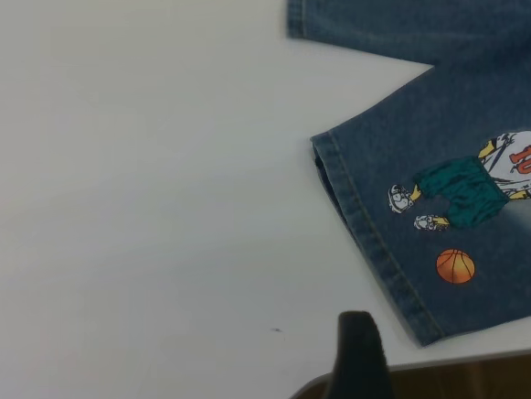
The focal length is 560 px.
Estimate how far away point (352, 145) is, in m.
0.45
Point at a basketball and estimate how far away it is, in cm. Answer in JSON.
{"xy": [455, 267], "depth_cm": 39.3}
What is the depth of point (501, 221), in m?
0.41
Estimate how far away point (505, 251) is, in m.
0.40
